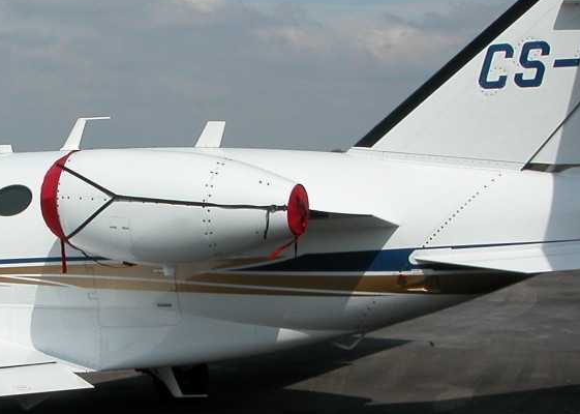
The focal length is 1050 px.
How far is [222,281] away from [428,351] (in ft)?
19.9

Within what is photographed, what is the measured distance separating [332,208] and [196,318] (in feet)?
5.46

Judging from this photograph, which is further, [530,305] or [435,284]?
[530,305]

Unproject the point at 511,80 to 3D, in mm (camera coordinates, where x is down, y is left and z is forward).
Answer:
(-1118, -1929, 9545)

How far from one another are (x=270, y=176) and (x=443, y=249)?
1714mm

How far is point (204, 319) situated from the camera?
31.8ft

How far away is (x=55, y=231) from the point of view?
30.3ft

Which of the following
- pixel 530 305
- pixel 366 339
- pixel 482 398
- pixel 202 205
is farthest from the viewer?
pixel 530 305

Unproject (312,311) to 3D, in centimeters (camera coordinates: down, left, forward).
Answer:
(94, -20, 956)

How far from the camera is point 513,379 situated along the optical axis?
13.0m

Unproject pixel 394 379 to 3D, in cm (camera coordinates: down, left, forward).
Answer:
(209, -125, 1301)

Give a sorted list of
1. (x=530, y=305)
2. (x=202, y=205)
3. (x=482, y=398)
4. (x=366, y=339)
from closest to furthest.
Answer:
(x=202, y=205) < (x=482, y=398) < (x=366, y=339) < (x=530, y=305)

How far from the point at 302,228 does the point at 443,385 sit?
189 inches

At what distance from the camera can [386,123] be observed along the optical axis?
9.99m

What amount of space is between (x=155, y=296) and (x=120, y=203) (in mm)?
1241

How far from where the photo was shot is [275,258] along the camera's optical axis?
947cm

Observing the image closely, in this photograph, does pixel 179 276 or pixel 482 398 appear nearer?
pixel 179 276

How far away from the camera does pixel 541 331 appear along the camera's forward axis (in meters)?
16.7

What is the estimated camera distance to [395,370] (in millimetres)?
13584

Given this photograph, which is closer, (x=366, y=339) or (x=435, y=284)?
(x=435, y=284)

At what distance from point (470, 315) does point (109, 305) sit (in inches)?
403

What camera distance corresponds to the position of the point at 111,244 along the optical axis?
354 inches

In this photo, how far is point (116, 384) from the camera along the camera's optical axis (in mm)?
12905
